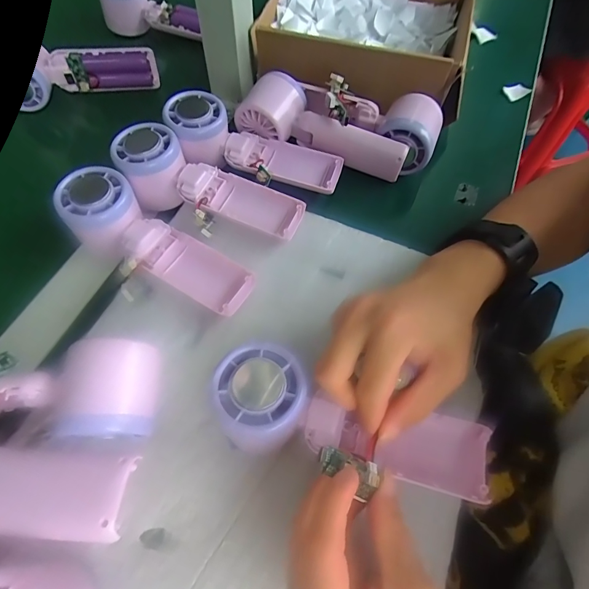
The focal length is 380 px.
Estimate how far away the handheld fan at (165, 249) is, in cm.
29.5
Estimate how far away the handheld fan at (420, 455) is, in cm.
22.2
